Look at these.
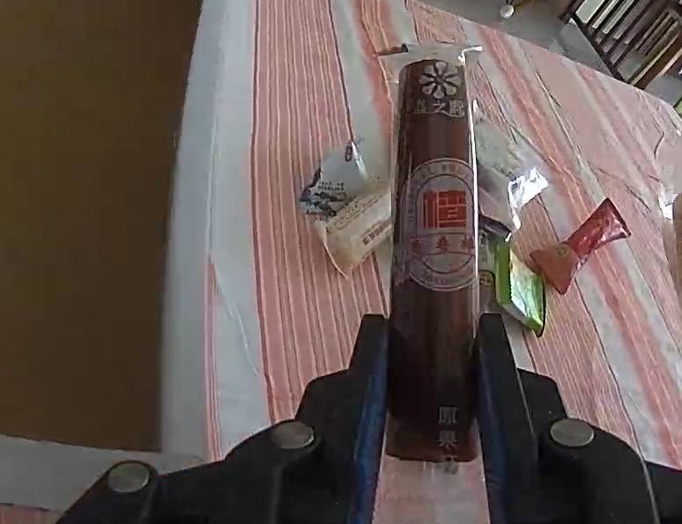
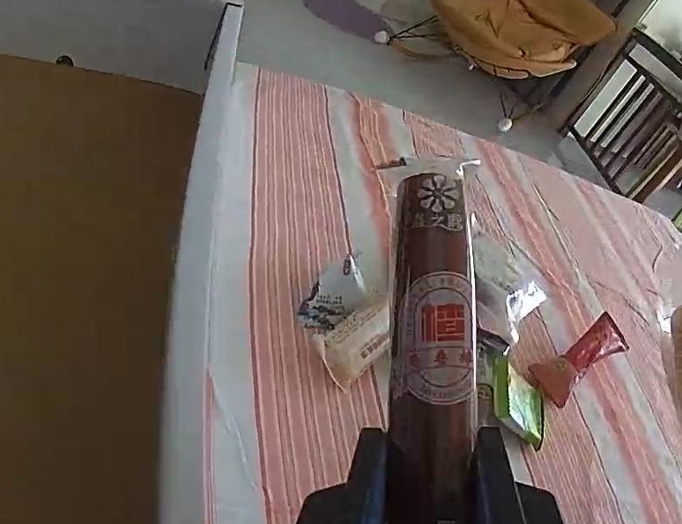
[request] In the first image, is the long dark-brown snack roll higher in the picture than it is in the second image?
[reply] yes
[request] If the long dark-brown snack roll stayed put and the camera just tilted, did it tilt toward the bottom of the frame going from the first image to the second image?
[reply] no
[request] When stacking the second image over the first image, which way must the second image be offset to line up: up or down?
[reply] up
